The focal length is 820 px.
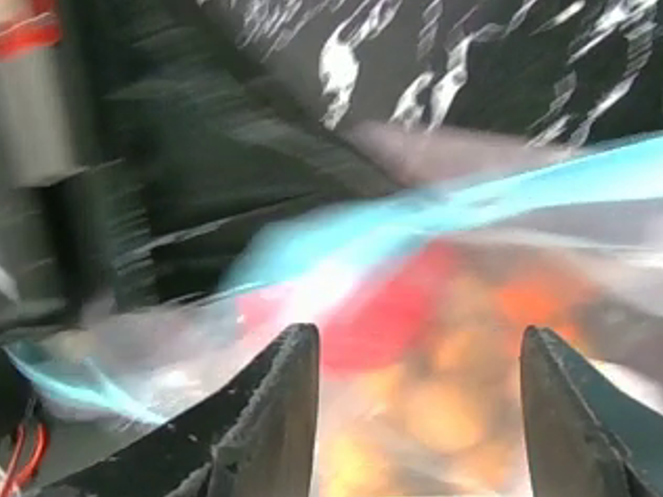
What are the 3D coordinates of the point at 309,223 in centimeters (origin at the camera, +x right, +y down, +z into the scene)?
(-0.5, -0.7, 21.4)

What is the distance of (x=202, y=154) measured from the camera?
19.4 cm

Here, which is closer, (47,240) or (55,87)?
(55,87)

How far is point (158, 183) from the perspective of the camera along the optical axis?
7.70 inches

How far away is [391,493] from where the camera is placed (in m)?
0.235

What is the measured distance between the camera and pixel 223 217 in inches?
8.08

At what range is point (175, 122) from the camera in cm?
18.4

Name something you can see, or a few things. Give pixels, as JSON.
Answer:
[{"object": "bag", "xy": [588, 296]}]

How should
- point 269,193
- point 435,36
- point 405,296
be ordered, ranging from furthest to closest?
1. point 435,36
2. point 405,296
3. point 269,193

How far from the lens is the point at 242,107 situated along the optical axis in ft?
0.595

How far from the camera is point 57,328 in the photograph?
0.194 m

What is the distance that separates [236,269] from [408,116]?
0.216 metres

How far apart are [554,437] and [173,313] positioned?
131mm

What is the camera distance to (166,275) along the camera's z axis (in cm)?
21.2

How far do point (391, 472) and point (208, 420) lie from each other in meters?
0.145

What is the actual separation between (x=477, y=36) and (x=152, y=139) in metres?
0.254

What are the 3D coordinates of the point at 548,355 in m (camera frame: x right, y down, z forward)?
(0.033, 0.016, 0.122)
